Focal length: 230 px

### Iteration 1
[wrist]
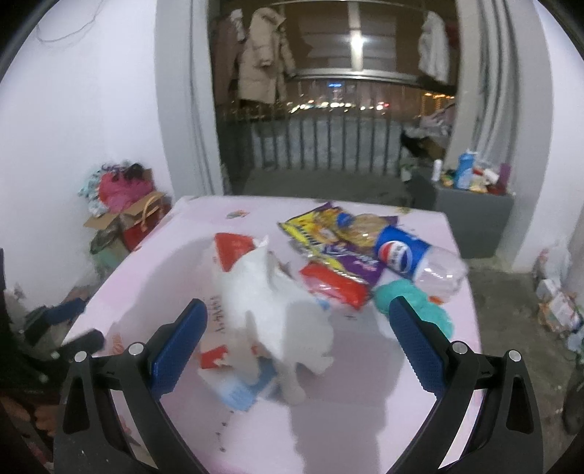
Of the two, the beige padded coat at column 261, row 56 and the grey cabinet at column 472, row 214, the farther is the beige padded coat.
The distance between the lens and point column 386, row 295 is 24.3 centimeters.

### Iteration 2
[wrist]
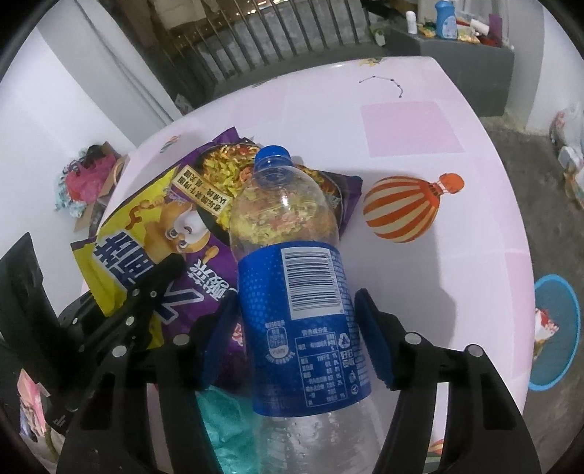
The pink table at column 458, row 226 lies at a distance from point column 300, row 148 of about 14.6 centimeters.
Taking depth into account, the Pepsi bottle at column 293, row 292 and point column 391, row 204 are 9.4 centimeters apart.
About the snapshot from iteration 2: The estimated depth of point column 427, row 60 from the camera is 20.5 centimeters.
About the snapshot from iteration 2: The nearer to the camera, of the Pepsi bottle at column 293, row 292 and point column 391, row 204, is the Pepsi bottle at column 293, row 292.
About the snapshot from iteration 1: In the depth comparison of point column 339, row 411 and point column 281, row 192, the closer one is point column 339, row 411.
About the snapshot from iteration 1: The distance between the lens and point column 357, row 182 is 219.8 centimeters.
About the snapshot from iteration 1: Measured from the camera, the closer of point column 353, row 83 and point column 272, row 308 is point column 272, row 308.
